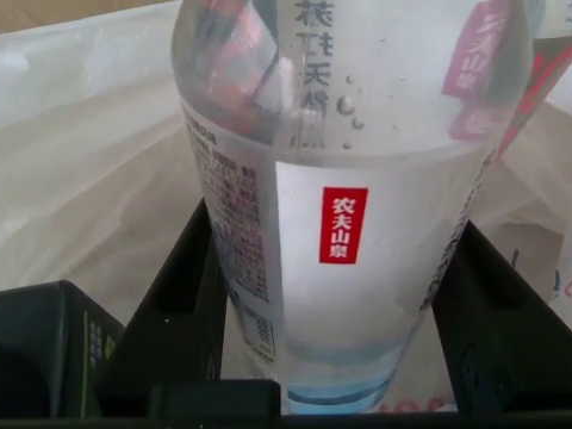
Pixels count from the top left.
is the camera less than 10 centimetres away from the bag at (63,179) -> no
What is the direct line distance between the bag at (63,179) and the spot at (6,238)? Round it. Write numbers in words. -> four centimetres
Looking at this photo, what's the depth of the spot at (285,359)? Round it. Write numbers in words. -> ten centimetres
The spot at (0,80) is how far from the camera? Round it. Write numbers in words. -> thirteen centimetres
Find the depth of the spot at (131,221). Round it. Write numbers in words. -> twenty-one centimetres
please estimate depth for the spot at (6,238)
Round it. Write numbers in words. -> eighteen centimetres
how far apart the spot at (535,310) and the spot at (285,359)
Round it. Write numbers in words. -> six centimetres
